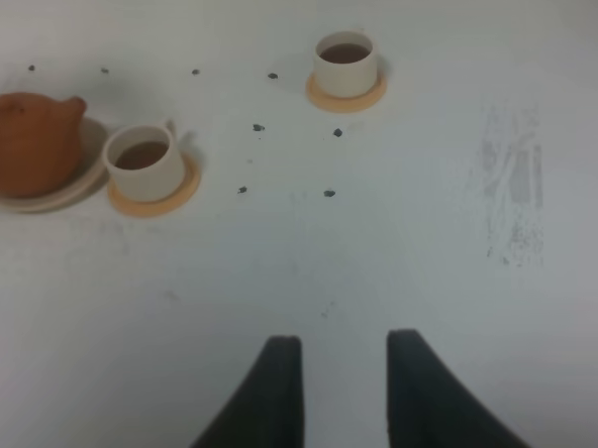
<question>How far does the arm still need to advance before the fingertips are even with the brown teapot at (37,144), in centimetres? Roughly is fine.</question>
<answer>29 centimetres</answer>
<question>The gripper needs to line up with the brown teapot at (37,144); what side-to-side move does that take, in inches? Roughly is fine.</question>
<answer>left: 7 inches</answer>
